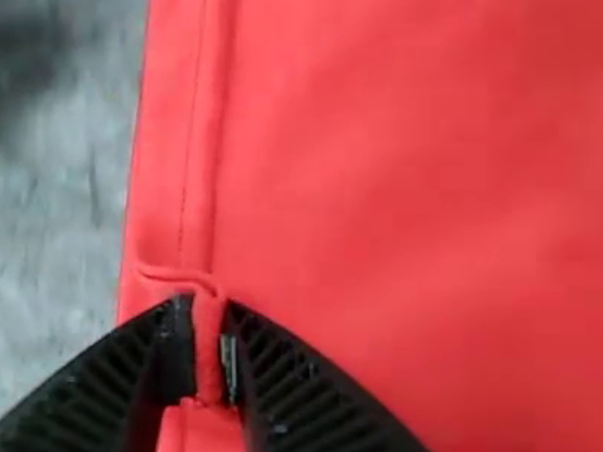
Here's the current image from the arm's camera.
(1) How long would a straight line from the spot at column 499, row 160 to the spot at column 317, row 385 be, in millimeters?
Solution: 85 millimeters.
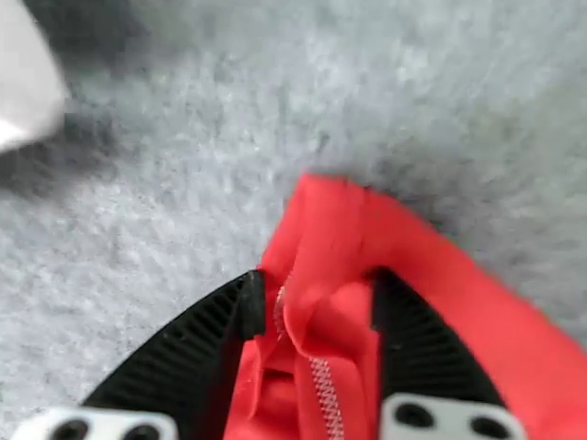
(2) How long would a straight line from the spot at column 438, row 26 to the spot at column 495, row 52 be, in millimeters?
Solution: 16 millimeters.
